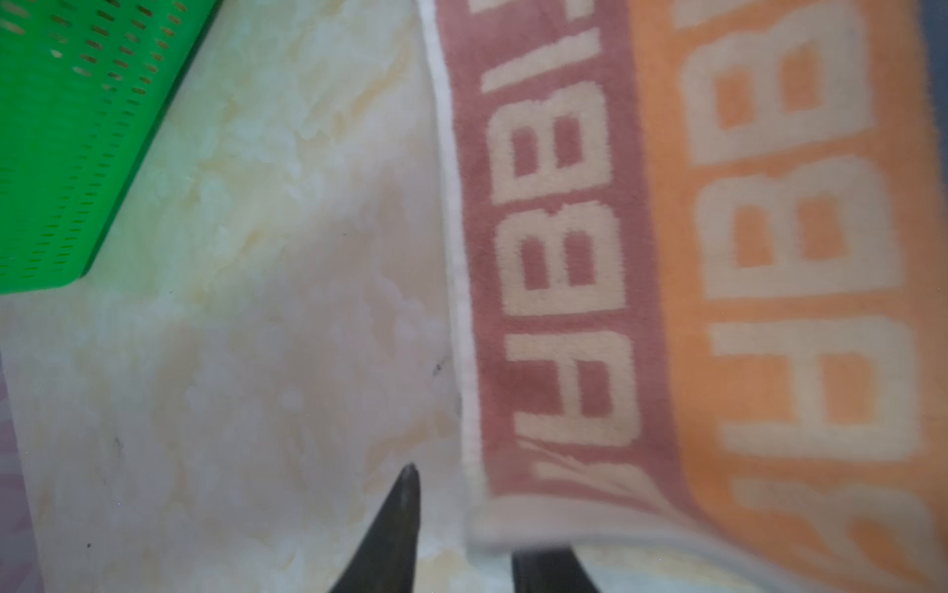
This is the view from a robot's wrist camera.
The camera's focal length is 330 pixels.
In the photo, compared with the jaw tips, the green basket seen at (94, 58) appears higher.
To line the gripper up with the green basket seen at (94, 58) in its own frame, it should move 180mm to the left and 112mm up.
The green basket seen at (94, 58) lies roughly 252mm from the fingertips.
